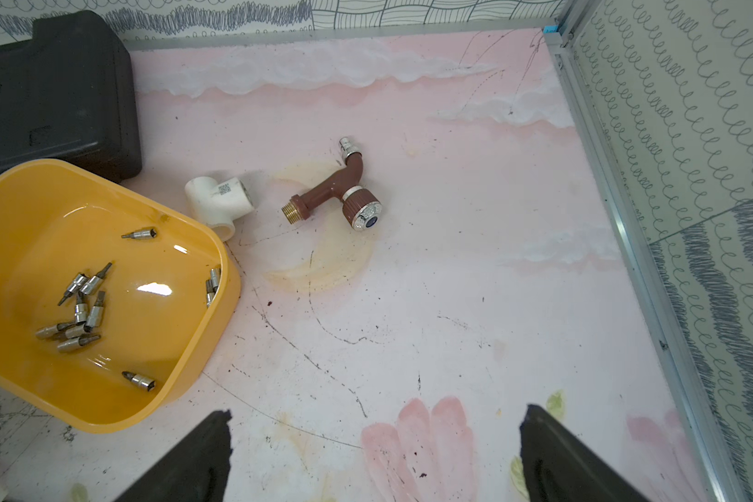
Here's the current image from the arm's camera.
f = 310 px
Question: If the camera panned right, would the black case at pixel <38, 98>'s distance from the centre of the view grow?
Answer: Yes.

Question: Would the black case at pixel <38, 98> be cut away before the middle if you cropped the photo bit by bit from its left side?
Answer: Yes.

